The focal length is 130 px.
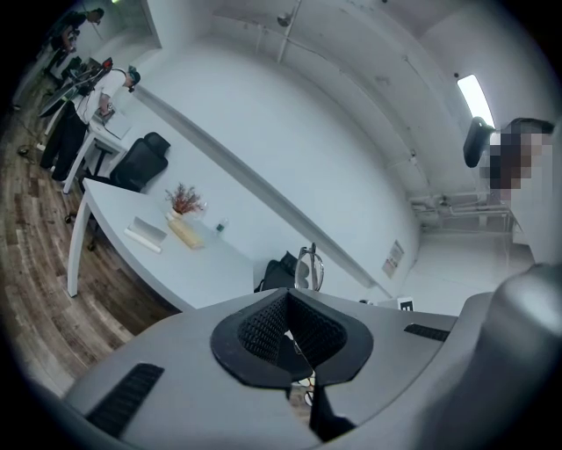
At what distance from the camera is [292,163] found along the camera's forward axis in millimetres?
1302

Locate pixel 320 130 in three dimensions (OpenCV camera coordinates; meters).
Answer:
(0.435, -1.132, 1.378)

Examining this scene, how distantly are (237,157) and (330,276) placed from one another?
5.700 ft

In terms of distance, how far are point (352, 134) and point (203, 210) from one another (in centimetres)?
208.5

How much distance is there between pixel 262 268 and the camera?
139.0 cm

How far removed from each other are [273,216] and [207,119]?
1280mm

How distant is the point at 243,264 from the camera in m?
1.064

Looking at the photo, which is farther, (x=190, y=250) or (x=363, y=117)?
(x=363, y=117)

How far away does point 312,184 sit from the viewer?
1364mm

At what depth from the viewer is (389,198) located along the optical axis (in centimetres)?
171.5

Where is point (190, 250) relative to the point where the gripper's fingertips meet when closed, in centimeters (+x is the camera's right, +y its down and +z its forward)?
(-53.0, 9.0, 53.4)

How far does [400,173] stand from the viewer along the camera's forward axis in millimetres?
1698

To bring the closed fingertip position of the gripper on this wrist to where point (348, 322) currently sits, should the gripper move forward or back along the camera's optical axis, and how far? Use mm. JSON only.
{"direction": "back", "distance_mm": 54}

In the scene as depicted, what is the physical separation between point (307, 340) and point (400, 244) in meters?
2.664

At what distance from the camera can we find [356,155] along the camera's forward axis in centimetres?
151.9

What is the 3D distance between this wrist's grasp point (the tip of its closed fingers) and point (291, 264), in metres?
1.178

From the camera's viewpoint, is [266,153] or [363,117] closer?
[266,153]

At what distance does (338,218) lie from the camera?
145.9 cm

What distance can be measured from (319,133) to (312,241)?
1299 mm

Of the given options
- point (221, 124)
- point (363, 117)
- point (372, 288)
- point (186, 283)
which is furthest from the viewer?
point (372, 288)

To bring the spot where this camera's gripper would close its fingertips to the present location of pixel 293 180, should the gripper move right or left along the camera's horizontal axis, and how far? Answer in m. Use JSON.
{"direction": "right", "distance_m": 0.083}

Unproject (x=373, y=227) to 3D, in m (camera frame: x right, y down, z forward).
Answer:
(1.212, 0.039, 1.619)

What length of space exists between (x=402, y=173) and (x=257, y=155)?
2.244 meters

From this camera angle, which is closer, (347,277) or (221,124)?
(221,124)

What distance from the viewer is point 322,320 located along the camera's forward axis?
0.218 feet

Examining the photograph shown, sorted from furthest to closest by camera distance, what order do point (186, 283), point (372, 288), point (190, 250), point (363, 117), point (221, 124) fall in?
point (372, 288), point (363, 117), point (221, 124), point (190, 250), point (186, 283)

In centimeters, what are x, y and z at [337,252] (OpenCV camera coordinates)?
(66.7, 35.9, 159.4)
